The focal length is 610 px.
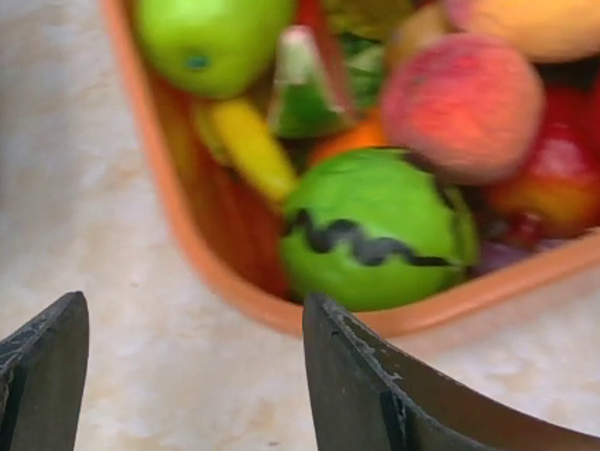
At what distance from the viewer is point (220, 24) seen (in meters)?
0.27

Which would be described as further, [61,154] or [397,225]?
[61,154]

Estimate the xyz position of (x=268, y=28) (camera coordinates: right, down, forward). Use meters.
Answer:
(-0.015, -0.092, 0.285)

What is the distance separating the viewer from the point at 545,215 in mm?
305

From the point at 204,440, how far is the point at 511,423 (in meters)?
0.31

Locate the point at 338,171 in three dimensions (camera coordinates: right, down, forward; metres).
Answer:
(0.014, -0.021, 0.245)

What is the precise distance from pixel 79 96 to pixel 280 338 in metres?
0.27

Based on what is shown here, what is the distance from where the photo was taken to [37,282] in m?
0.42

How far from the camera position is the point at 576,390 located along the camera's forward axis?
338mm

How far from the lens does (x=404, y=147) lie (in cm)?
26.3

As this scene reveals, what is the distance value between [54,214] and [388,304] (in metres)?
0.31

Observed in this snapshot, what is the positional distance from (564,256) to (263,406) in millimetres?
217

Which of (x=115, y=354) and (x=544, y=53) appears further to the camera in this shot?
(x=115, y=354)

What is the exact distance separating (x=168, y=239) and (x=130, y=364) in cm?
8.8

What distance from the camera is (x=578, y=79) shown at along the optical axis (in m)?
0.30

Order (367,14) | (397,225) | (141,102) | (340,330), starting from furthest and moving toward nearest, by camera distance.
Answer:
(367,14), (141,102), (397,225), (340,330)

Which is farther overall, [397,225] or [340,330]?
[397,225]

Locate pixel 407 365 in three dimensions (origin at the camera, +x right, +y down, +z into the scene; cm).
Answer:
(1.7, 2.3, 10.3)

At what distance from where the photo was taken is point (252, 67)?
29.0 cm

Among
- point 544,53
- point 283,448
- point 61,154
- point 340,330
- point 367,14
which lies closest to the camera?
point 340,330

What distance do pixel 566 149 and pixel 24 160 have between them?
0.39 meters

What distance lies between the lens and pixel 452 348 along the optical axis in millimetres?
357

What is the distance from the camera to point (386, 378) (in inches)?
3.73
